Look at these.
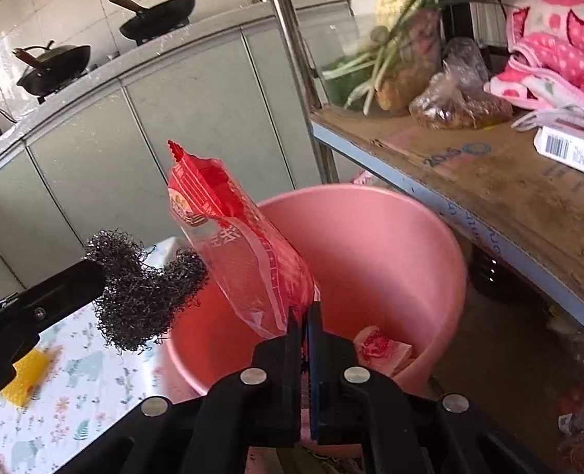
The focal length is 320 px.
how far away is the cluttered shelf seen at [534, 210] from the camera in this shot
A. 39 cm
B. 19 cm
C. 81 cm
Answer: B. 19 cm
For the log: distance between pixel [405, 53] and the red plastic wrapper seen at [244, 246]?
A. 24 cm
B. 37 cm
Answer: B. 37 cm
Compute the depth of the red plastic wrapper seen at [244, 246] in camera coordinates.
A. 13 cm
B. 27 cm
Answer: A. 13 cm
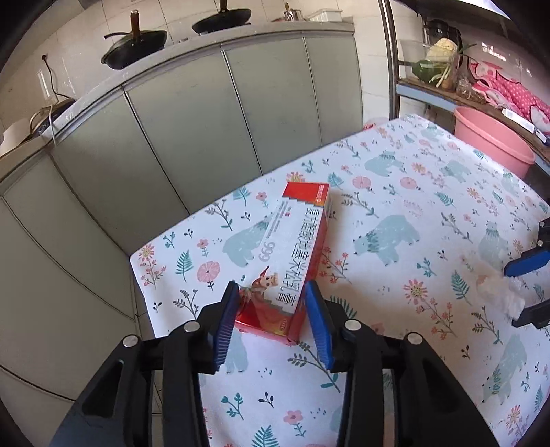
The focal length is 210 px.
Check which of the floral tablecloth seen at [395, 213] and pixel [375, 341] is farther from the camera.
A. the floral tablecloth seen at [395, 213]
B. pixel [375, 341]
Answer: A. the floral tablecloth seen at [395, 213]
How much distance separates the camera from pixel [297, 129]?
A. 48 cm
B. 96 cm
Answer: B. 96 cm
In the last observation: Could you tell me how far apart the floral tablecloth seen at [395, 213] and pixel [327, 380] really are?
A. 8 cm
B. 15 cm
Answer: B. 15 cm
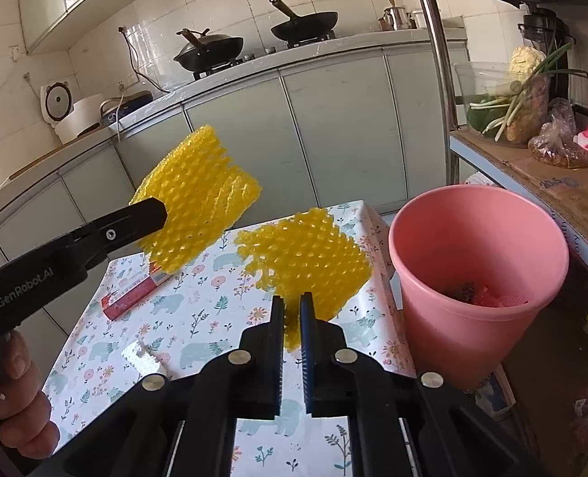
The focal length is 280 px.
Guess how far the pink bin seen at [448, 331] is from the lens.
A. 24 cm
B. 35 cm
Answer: A. 24 cm
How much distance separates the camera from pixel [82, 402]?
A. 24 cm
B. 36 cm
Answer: A. 24 cm
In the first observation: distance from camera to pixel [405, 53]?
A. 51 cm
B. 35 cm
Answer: B. 35 cm
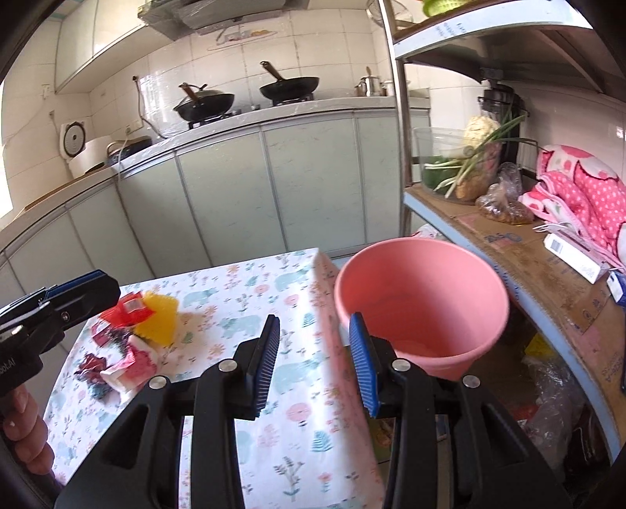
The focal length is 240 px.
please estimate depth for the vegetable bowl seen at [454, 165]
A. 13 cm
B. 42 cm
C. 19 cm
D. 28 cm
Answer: B. 42 cm
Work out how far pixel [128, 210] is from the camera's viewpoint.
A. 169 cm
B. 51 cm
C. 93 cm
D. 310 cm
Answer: C. 93 cm
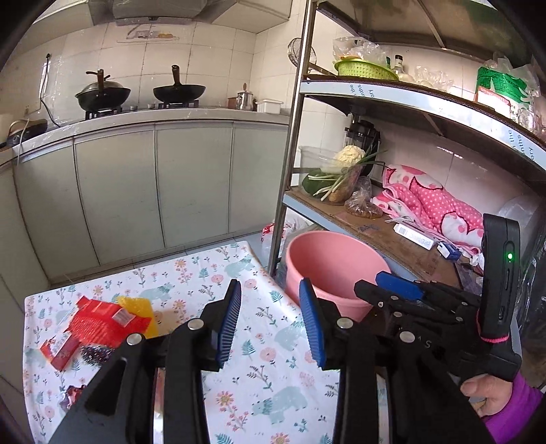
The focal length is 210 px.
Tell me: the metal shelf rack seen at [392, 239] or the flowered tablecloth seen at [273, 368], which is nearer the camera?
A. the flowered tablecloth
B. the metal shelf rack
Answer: A. the flowered tablecloth
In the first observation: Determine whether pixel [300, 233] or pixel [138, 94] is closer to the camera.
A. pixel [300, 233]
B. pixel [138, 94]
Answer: A. pixel [300, 233]
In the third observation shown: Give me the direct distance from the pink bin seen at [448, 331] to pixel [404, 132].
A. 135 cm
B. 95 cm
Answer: B. 95 cm
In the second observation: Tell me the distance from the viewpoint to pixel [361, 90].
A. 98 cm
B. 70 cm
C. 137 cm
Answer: A. 98 cm
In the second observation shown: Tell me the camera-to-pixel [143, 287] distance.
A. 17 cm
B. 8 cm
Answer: A. 17 cm
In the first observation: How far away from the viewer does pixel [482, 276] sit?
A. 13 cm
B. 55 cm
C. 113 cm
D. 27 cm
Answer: B. 55 cm
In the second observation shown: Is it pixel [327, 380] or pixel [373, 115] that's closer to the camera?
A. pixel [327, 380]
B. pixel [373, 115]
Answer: A. pixel [327, 380]
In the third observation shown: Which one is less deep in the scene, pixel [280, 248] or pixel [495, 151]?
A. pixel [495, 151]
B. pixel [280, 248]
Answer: B. pixel [280, 248]
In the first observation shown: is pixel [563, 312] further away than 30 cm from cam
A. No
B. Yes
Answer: A. No
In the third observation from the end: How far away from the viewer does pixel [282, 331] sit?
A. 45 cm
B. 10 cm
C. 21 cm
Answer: B. 10 cm
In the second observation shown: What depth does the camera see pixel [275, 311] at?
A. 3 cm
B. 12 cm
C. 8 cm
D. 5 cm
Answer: B. 12 cm
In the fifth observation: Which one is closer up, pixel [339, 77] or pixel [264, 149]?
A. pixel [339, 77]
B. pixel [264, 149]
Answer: A. pixel [339, 77]
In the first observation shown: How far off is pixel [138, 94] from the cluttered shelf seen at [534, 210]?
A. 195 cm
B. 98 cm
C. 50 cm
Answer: B. 98 cm
